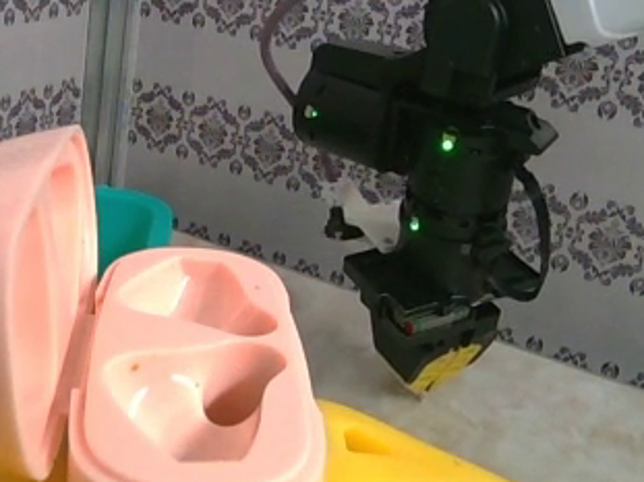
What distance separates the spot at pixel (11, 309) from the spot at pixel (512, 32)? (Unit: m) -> 0.379 m
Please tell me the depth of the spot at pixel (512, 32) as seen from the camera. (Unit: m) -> 0.405 m
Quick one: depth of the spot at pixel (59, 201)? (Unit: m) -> 0.084 m
